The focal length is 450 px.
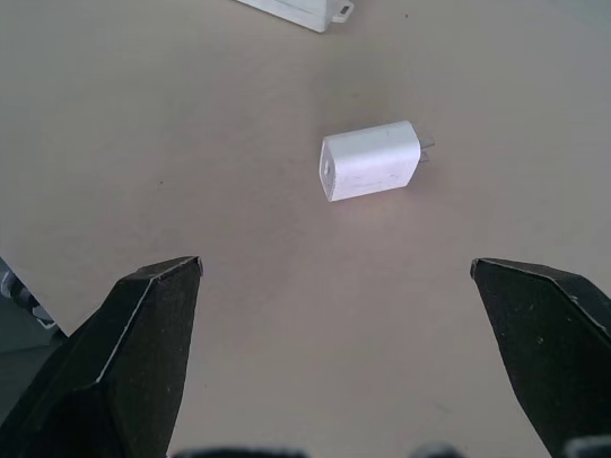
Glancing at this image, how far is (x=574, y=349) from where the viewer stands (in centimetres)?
6.9

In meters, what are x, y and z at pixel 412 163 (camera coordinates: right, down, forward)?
(0.057, -0.035, 0.236)

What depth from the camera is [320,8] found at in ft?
0.944

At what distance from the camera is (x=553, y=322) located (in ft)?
0.242

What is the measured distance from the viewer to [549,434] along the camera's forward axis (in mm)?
75

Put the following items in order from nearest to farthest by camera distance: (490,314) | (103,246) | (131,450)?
1. (131,450)
2. (490,314)
3. (103,246)

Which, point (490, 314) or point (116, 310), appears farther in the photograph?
point (490, 314)

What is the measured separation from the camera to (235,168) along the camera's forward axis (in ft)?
0.861

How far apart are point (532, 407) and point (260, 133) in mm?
227

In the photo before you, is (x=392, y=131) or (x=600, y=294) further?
(x=392, y=131)

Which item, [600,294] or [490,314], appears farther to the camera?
[490,314]

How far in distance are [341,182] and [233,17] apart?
0.166 meters

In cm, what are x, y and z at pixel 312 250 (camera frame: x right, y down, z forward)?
(0.4, 1.2, 24.3)

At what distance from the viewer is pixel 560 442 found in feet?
0.237

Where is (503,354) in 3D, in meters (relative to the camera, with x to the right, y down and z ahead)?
(0.040, 0.026, 0.091)

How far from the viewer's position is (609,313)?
6.7 cm

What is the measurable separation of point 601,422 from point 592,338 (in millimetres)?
12

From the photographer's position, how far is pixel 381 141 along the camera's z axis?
0.761 ft

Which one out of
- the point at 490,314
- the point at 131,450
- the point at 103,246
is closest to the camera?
the point at 131,450

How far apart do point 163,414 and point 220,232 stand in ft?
0.559

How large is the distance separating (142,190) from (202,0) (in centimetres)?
16.2

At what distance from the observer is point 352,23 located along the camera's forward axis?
0.329 meters

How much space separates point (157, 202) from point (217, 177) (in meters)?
0.037
